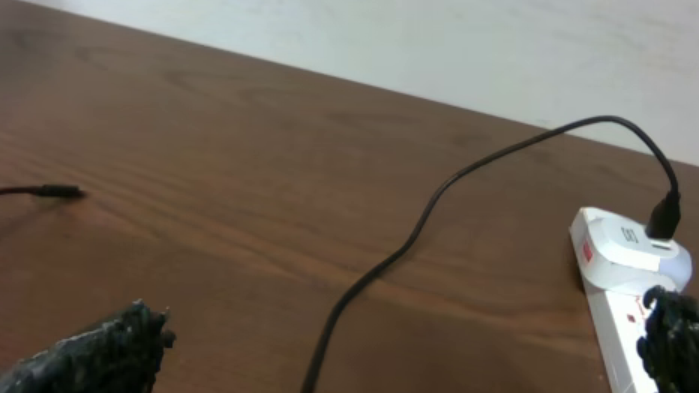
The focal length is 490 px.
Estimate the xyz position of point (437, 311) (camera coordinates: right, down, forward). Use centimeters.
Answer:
(5.8, 7.4, 31.6)

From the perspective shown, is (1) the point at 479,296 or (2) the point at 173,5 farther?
(2) the point at 173,5

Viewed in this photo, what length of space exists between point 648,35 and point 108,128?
561 millimetres

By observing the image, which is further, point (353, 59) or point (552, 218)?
point (353, 59)

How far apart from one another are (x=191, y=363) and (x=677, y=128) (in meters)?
0.579

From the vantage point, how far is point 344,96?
22.37 inches

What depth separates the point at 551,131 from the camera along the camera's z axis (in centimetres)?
55.4

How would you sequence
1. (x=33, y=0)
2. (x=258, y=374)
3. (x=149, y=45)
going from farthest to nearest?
(x=33, y=0) → (x=149, y=45) → (x=258, y=374)

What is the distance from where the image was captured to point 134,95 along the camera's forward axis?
509 mm

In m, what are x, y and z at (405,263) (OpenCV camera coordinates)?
(0.041, 0.047, 0.349)

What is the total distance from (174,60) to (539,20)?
0.430m

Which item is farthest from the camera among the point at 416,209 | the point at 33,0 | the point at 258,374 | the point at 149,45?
the point at 33,0

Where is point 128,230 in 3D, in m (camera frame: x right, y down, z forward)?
(-0.150, 0.022, 0.348)

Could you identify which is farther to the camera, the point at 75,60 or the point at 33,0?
the point at 33,0

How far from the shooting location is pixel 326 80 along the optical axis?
600 millimetres

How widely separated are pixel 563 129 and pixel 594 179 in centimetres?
11.0

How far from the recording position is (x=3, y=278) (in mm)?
305

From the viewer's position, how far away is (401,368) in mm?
279

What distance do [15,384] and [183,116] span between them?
445 millimetres

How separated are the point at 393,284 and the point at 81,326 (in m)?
0.183

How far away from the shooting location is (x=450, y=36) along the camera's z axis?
0.557 m

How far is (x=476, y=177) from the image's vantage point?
453mm

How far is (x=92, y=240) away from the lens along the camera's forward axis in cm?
33.7
